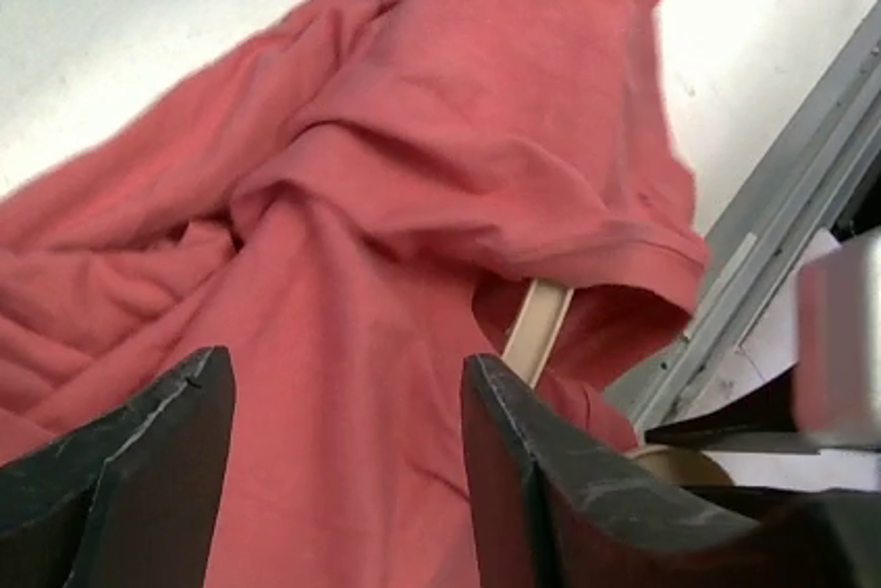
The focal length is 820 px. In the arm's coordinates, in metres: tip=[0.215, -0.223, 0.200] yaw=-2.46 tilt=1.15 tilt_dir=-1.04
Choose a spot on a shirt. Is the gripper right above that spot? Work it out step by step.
Shirt: at (306, 250)
Going straight down, the gripper lands at: (212, 428)
Error right in the image ≈ 0.026 m
Error up in the image ≈ 0.062 m
Image right, in the arm's axes = (cos(yaw), sin(yaw)) = (cos(-2.46), sin(-2.46)) = (-0.777, -0.630)
Image up, in the arm's axes = (-sin(yaw), cos(yaw)) = (0.630, -0.777)
Move = error right · image right + error up · image up = 0.026 · (-0.777, -0.630) + 0.062 · (0.630, -0.777) = (0.019, -0.065) m
Goal = tip + move = (0.215, -0.223) + (0.019, -0.065) = (0.234, -0.288) m
Length of the move = √(0.019² + (-0.065)²) = 0.068 m
Lined up (within 0.02 m)? 0.068 ≥ 0.02, so no
